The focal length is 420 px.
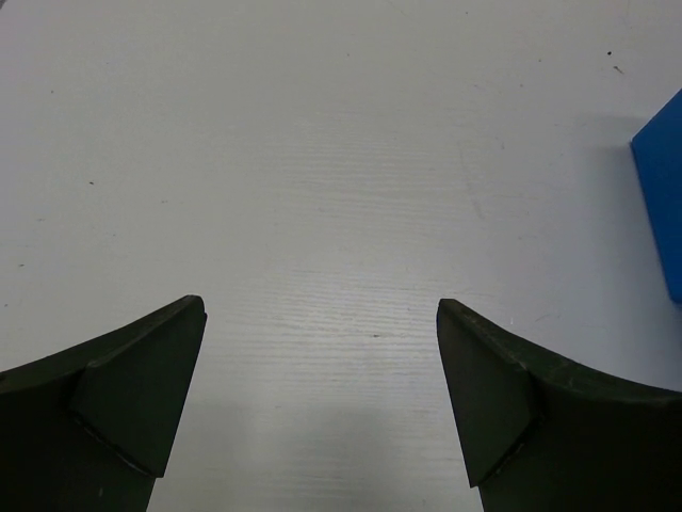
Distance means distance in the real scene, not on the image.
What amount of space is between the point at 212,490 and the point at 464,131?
0.906 feet

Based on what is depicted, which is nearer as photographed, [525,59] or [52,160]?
[52,160]

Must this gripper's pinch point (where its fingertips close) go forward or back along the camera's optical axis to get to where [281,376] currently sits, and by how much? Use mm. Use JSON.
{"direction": "forward", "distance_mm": 77}

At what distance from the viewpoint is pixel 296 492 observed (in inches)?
8.03

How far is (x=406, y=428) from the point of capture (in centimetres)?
21.8

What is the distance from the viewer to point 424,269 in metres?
0.26

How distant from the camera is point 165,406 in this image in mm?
118

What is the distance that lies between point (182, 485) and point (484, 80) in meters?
0.34

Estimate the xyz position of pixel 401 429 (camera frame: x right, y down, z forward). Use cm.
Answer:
(3.6, 8.8, 21.8)

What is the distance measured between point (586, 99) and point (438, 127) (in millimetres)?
126

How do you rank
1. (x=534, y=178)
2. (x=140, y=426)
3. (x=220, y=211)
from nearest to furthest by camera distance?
(x=140, y=426), (x=220, y=211), (x=534, y=178)

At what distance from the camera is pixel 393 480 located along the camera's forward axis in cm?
20.8

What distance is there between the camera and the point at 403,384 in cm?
22.8

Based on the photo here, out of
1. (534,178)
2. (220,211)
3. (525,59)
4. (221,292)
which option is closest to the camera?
(221,292)

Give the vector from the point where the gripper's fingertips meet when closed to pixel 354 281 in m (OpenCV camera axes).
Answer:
(0.018, -0.004, 0.102)

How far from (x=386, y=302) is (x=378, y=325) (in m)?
0.01

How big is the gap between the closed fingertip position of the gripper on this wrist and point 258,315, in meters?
0.10

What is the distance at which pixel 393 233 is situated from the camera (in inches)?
10.47

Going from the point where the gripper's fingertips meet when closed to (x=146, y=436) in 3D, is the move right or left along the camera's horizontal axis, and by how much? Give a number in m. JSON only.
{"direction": "left", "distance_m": 0.043}

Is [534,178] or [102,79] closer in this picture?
[534,178]

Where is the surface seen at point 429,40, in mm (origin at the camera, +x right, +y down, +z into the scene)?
(80, -181, 343)

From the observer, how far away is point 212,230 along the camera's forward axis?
261 millimetres

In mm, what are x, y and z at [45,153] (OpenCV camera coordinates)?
(-195, -73, 281)

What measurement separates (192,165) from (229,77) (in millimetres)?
85

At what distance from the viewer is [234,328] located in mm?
236

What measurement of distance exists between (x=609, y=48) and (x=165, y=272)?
1.291 feet

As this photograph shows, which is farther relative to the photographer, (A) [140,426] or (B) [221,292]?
(B) [221,292]
